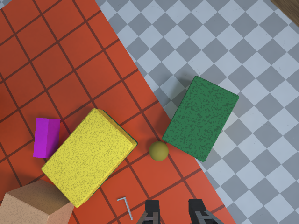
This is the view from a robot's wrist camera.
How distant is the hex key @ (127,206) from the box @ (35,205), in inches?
4.6in
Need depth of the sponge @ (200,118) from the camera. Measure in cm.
26.9cm
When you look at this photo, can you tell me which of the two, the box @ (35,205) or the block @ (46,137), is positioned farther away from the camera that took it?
The block
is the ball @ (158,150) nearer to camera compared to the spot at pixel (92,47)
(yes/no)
Yes
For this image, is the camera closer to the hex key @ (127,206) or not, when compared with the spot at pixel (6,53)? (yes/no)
Yes
